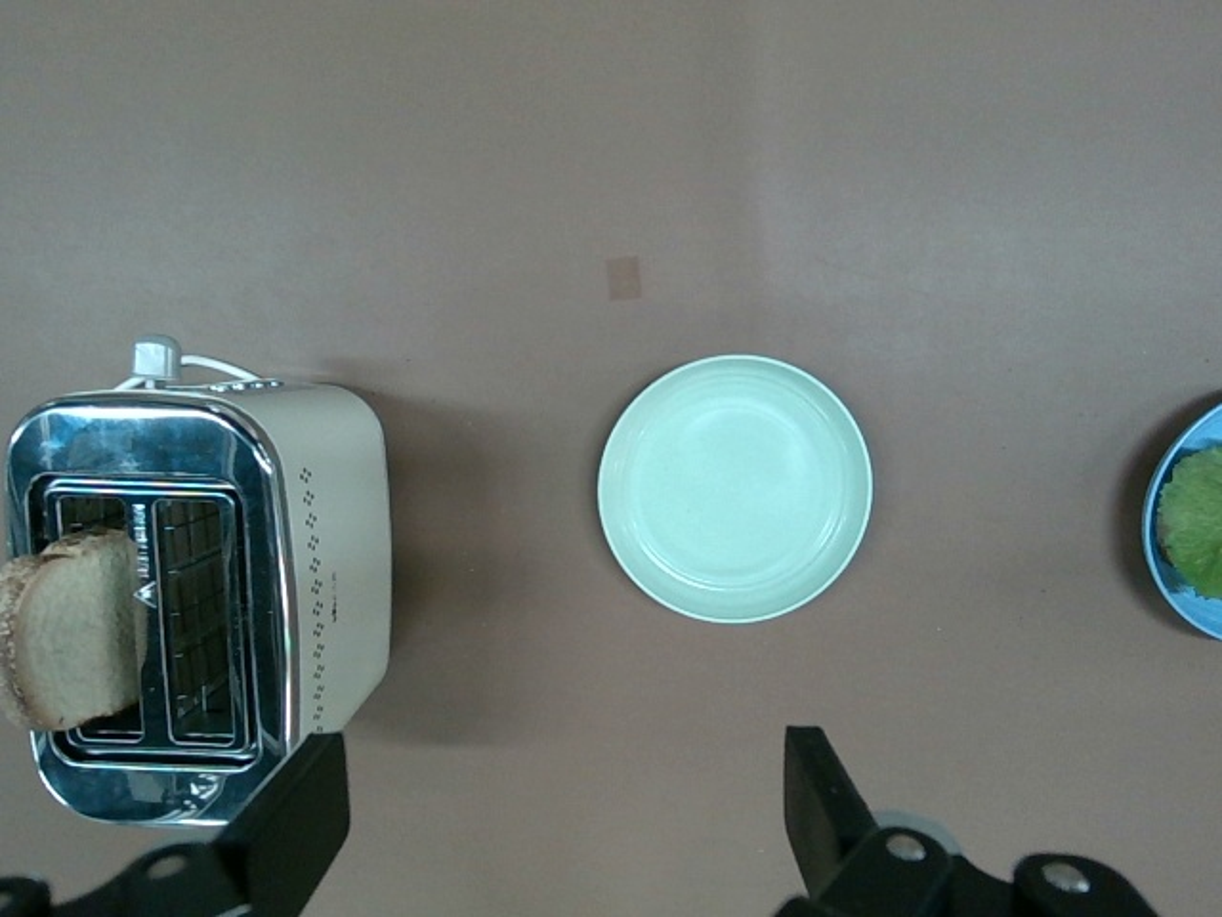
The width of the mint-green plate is 20.1 centimetres.
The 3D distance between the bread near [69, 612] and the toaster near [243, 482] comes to 11.1 centimetres.
